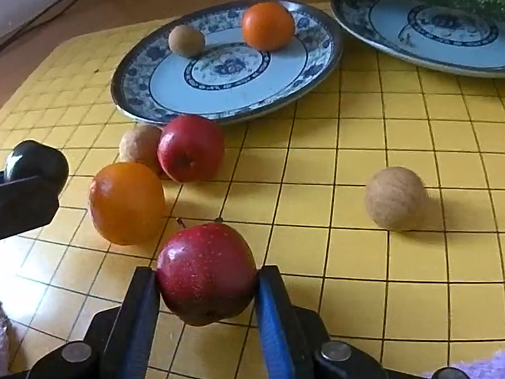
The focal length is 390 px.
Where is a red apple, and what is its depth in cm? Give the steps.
Position in the image: (206, 281)
Edge pixels: (191, 227), (222, 320)
Span in pixels = √((222 - 191)² + (320 - 227)²) = 98 px
Real span ≈ 2.9 cm
Distance = focal length · real span / span in pixels = 390 · 2.9 / 98 = 11.5 cm
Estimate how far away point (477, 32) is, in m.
0.21
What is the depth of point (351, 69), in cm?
21.8
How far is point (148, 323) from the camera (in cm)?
9.8
